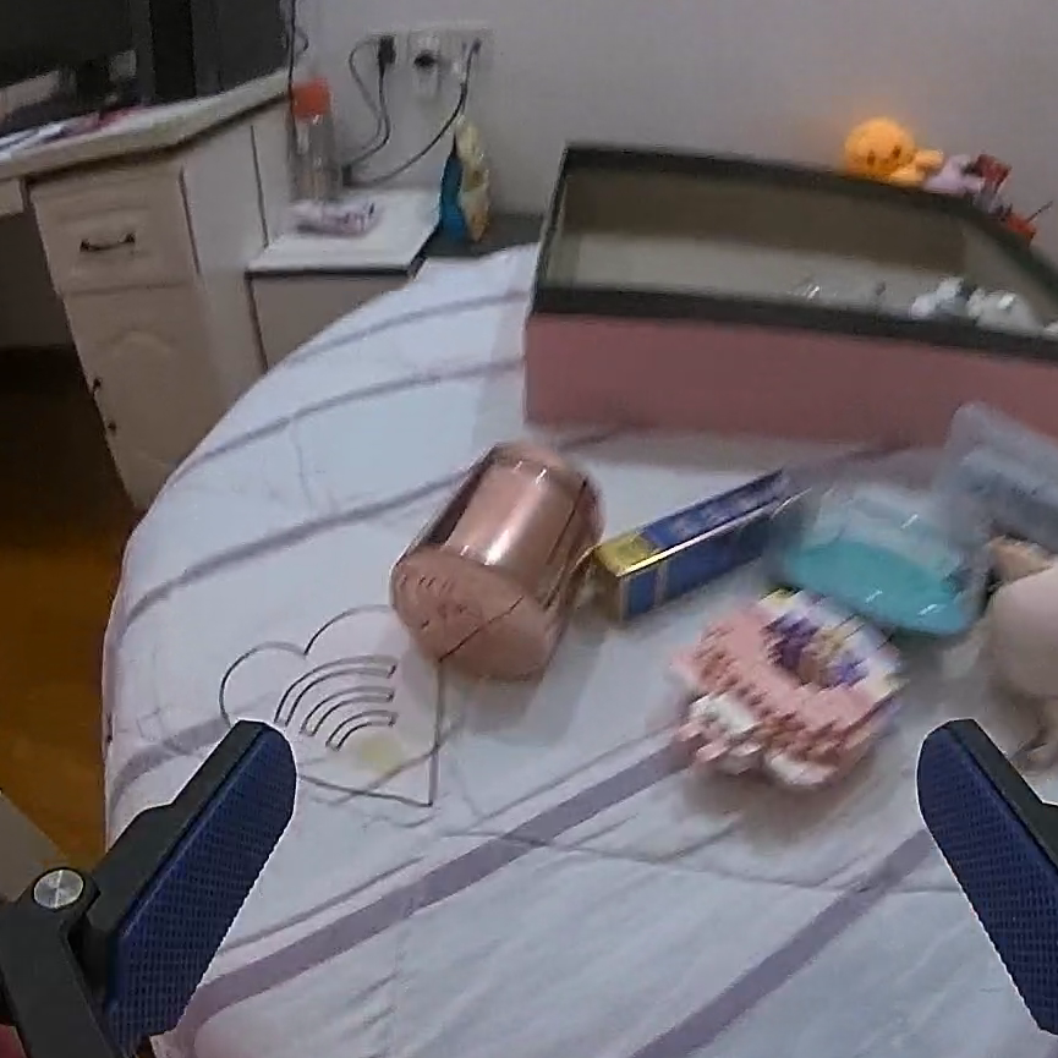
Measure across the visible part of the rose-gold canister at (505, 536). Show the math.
Physical size ~ 6.3 cm
Edges: (450, 664), (544, 449)
Apparent size = sqrt((544 - 450)**2 + (664 - 449)**2) = 235 px
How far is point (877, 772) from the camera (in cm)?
17.4
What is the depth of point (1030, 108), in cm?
118.1
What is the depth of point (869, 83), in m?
1.197
